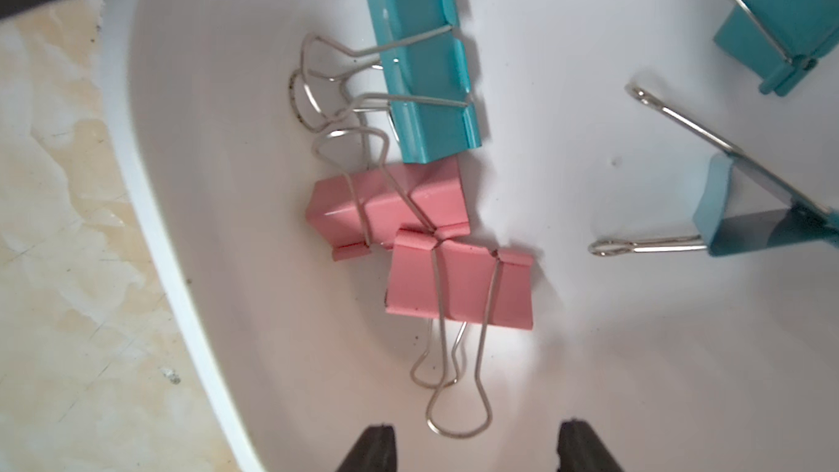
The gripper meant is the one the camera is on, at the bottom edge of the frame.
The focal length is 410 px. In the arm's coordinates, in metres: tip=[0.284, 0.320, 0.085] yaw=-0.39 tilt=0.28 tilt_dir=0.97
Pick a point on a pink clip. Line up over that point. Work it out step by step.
Pink clip: pixel (465, 262)
Where the gripper would land: (462, 321)
Gap right in the image ≈ 0.000 m
Gap up in the image ≈ 0.027 m
Image right, in the arm's axes = (cos(yaw), sin(yaw)) = (cos(-0.39), sin(-0.39)) = (0.925, -0.380)
Image up, in the arm's axes = (-sin(yaw), cos(yaw)) = (0.380, 0.925)
Move = gap right · image right + gap up · image up = 0.000 · (0.925, -0.380) + 0.027 · (0.380, 0.925) = (0.010, 0.025) m
New position = tip + move = (0.284, 0.320) + (0.010, 0.025) = (0.294, 0.345) m
Length of the move = √(0.010² + 0.025²) = 0.027 m
Lined up before moving (within 0.02 m)? 0.027 ≥ 0.02, so no
